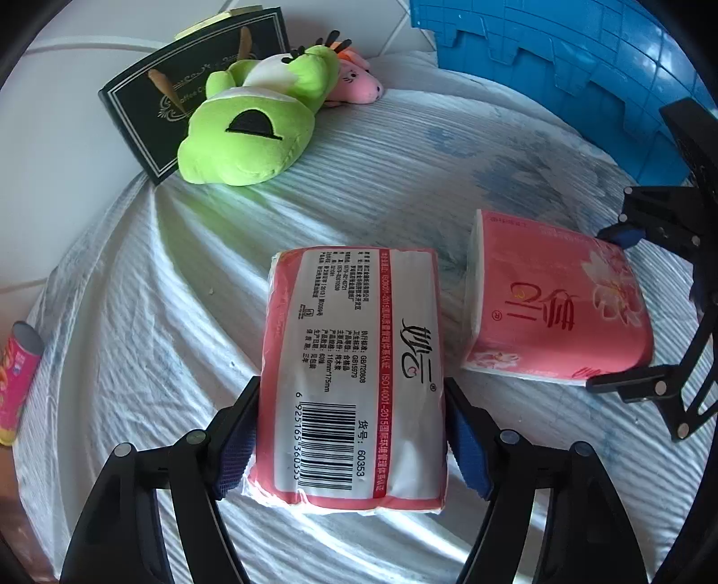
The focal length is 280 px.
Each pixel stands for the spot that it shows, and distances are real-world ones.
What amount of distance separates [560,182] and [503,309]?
250 millimetres

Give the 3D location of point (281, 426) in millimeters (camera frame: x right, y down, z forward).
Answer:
(-24, 38, 81)

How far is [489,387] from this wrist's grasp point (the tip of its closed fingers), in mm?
82

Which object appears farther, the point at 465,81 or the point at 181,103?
the point at 465,81

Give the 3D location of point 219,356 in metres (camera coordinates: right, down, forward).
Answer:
(-0.090, 0.033, 0.167)

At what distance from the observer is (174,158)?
0.286 metres

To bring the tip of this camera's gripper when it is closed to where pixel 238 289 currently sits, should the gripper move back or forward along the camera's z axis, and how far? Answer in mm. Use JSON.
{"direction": "forward", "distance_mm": 60}

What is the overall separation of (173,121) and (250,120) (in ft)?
0.640

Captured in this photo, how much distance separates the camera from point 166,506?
12.2cm

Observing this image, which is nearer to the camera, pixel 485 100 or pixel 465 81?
pixel 485 100

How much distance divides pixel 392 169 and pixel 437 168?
1.73 inches

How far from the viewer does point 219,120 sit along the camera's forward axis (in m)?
0.174

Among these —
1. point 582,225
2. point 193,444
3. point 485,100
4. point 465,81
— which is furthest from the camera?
point 465,81

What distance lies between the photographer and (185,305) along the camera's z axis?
0.189m

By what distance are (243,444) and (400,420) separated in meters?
0.051

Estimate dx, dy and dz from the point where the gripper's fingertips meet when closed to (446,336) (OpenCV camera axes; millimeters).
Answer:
(56, -17, 33)

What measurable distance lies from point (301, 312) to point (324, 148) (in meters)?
0.244

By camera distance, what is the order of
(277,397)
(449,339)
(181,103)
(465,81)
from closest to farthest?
(277,397), (449,339), (181,103), (465,81)

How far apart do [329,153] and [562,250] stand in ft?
0.786

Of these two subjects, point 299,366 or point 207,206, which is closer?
point 299,366

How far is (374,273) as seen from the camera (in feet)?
0.347

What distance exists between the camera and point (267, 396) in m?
0.087

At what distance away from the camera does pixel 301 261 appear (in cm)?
11.0

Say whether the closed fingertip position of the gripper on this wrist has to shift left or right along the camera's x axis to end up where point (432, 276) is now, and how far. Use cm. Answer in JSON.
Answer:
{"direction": "right", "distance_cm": 3.1}

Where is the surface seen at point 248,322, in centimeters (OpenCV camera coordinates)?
(-7.2, 1.0, 17.7)

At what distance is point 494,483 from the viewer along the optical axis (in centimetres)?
5.5

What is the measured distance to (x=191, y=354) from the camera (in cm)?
16.8
